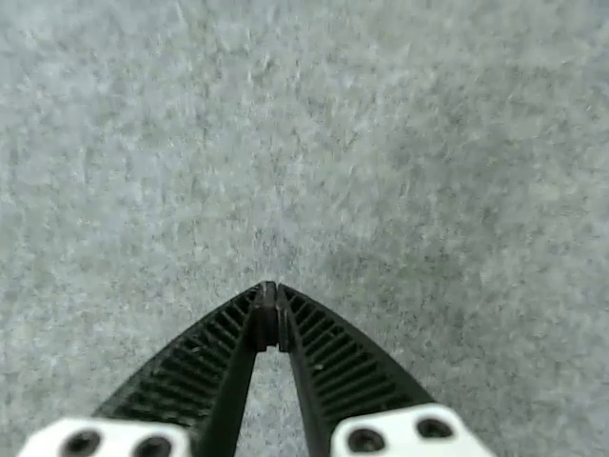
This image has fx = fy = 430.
Let me know the depth of the spot at pixel (x=49, y=379). It's about 7.5 inches away.
What's the distance to the spot at pixel (x=483, y=95) from the camera position? About 9.0 inches from the camera.
how far is it the spot at pixel (x=110, y=70) to the spot at pixel (x=287, y=74) It comes to 3.9 inches.
